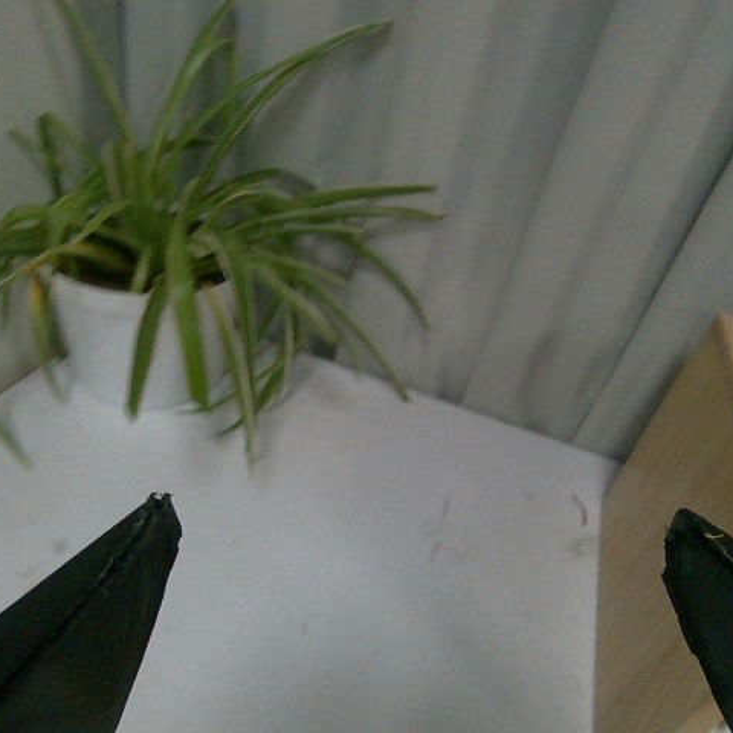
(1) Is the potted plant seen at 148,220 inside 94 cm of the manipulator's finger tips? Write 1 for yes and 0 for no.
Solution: 1
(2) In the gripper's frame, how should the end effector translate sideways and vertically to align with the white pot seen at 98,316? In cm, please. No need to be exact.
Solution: left 21 cm / down 13 cm
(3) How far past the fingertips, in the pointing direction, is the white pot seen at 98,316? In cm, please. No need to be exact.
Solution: 35 cm
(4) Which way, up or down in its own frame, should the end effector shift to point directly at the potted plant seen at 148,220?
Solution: down
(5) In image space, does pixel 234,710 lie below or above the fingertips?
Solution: below
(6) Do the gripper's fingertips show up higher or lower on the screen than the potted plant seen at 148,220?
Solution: lower
